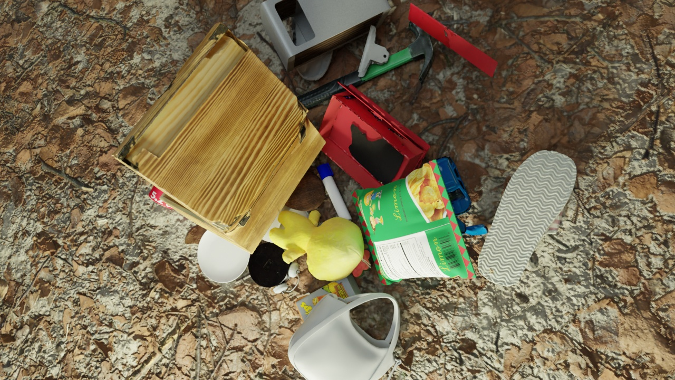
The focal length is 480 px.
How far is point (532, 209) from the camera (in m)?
0.86
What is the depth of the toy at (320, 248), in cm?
95.3
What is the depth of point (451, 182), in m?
0.92
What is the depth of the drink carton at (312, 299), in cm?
98.0
